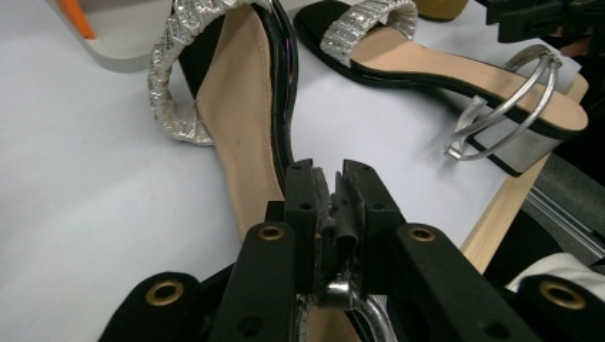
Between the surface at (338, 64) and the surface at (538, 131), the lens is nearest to the surface at (538, 131).
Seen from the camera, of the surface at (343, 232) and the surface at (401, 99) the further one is the surface at (401, 99).
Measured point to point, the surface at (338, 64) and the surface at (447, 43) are 6 inches apart.
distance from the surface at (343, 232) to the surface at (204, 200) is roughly 5 inches
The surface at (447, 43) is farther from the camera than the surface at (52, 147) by 7 inches.
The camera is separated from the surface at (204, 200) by 7 inches.
